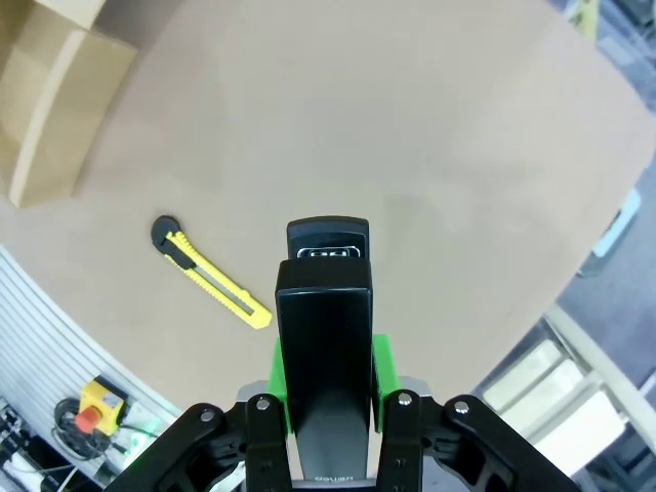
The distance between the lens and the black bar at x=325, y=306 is 10.1 cm.
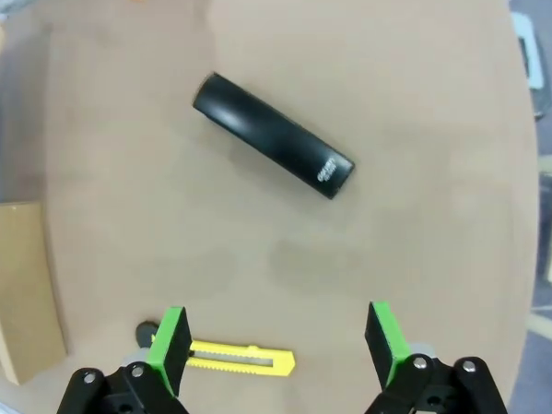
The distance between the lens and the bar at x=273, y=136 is 20.6 cm.
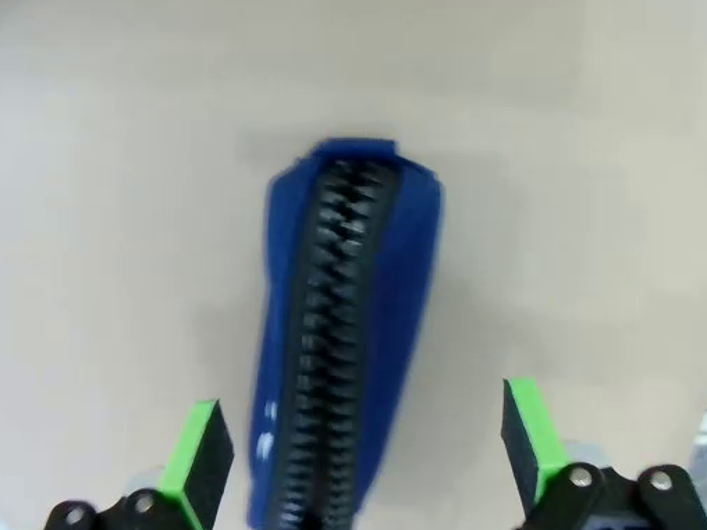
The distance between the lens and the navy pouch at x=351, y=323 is 19.1 cm.
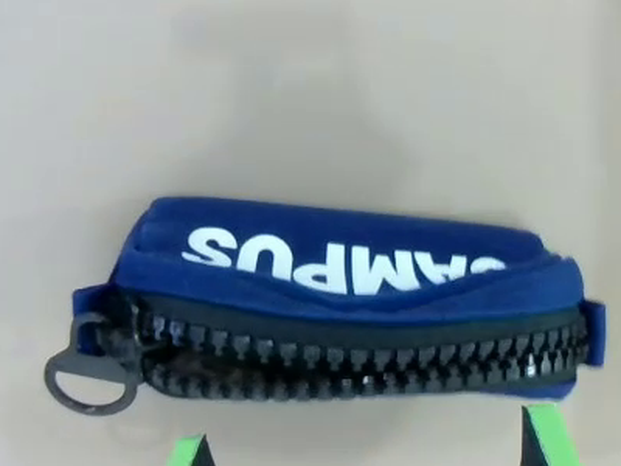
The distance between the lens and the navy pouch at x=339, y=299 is 19.7 cm.
